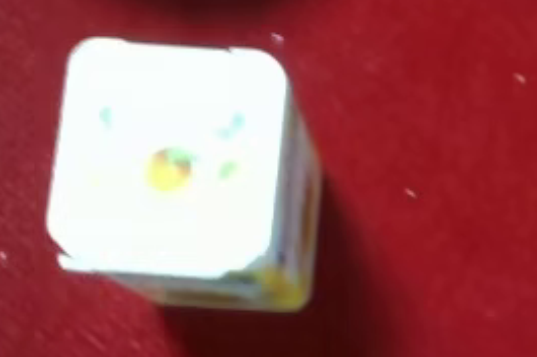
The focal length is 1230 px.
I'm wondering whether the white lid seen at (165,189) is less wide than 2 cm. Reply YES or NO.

NO

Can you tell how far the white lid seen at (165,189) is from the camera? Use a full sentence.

Measured from the camera, the white lid seen at (165,189) is 22.7 cm away.

